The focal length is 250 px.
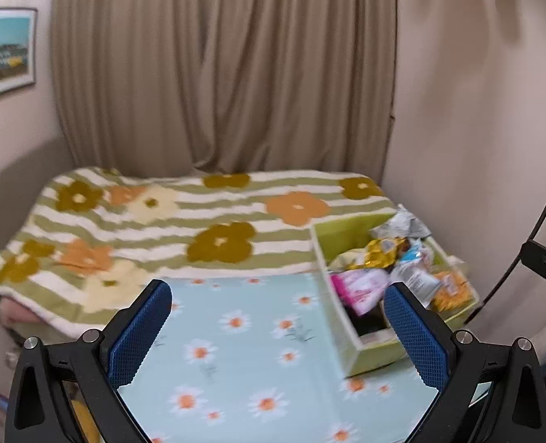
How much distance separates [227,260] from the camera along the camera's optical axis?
98.8 cm

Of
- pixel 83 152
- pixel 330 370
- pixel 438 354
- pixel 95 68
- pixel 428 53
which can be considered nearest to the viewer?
pixel 438 354

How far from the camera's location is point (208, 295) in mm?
589

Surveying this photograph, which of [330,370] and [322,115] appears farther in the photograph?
[322,115]

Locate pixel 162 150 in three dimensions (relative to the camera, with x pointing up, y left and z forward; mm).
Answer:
(473, 754, 1554)

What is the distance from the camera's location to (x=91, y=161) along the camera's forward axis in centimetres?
147.9

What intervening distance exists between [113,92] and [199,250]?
1.271m

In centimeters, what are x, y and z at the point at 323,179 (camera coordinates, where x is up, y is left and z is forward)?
(26.3, -31.8, 156.5)

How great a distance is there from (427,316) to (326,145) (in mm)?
1696

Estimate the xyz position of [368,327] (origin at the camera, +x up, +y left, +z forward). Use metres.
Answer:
(-0.209, -0.184, 0.441)

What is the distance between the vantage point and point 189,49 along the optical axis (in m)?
1.172

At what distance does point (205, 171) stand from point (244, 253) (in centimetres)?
85.0

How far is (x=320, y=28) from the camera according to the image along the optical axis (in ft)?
3.694

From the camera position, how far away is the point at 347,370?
15.30 inches

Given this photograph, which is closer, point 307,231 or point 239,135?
point 307,231

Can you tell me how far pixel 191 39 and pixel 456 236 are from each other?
1.781 m

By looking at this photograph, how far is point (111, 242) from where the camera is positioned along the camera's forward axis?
1041mm

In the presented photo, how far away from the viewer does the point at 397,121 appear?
1432mm

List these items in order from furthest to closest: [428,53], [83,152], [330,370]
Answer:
[83,152], [428,53], [330,370]

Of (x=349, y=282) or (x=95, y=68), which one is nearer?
(x=349, y=282)

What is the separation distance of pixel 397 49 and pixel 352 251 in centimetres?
143.0

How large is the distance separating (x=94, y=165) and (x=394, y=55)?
2.219m

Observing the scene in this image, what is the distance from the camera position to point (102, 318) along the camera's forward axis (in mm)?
658
